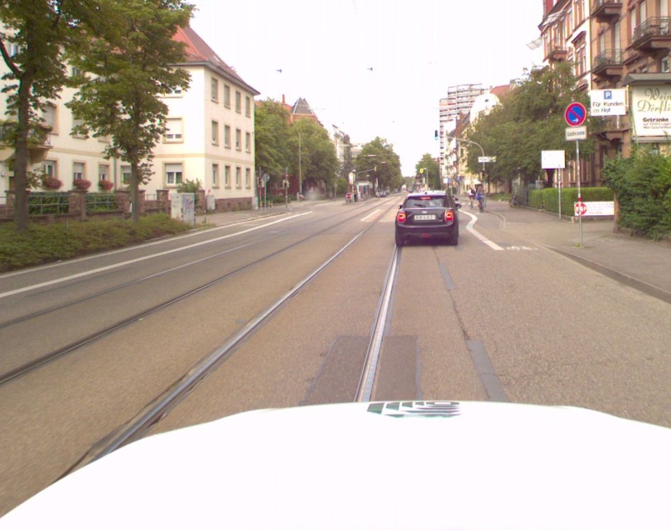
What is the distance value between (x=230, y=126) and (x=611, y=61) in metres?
27.6

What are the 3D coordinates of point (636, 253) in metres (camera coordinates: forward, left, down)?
(11.57, -6.53, -0.21)

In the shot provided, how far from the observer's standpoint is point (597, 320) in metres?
6.38

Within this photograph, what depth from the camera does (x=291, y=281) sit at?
32.8 ft

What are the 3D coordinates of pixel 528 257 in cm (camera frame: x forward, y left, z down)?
(1236, -439, -17)

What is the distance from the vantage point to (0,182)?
95.9ft

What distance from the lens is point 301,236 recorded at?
2020cm

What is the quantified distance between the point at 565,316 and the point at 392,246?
8970 mm

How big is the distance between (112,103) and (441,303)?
1721 centimetres

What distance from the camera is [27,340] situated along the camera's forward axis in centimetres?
657

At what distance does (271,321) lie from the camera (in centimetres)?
695

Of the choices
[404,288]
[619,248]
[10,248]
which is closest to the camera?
[404,288]

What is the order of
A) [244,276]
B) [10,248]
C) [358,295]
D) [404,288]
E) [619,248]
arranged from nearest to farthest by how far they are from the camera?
[358,295] < [404,288] < [244,276] < [619,248] < [10,248]

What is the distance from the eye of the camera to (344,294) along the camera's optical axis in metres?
8.53

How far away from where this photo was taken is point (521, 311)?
22.8ft

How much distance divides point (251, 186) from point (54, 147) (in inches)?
732

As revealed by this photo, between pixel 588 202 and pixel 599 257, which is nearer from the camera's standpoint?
pixel 599 257

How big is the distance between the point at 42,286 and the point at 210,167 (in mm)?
30035

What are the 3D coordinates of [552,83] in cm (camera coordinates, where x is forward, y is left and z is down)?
(3216, -1337, -1093)

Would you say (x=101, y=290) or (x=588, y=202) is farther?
(x=588, y=202)

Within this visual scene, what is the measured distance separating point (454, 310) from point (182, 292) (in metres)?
4.41

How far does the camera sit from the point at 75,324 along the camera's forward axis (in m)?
7.31

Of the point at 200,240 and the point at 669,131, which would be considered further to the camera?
the point at 200,240
